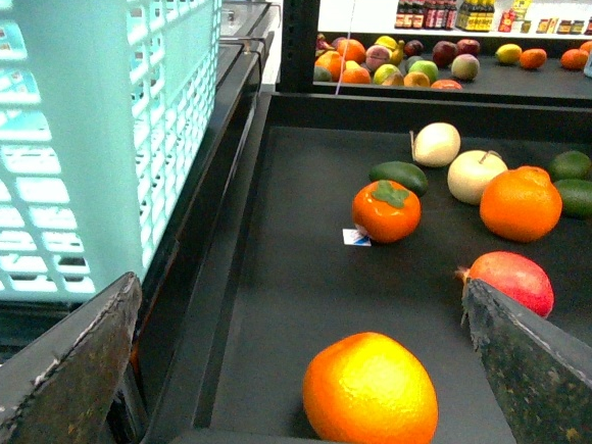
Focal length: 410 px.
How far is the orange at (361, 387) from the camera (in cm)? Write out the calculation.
Real size ≈ 9.9 cm
Edges: (302, 387), (434, 387)
Size in pixels = 434 - 302 = 132 px
Distance = focal length * real size / size in pixels = 410 * 9.9 / 132 = 30.8 cm
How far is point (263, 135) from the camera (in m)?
0.748
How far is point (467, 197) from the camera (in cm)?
64.5
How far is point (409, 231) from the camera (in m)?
0.556
